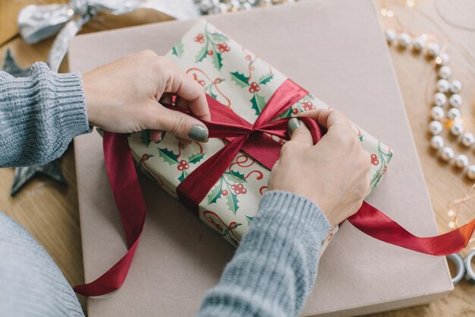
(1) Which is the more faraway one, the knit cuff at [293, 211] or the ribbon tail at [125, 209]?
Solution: The ribbon tail.
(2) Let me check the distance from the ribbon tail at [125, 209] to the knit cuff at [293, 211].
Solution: 231 millimetres.
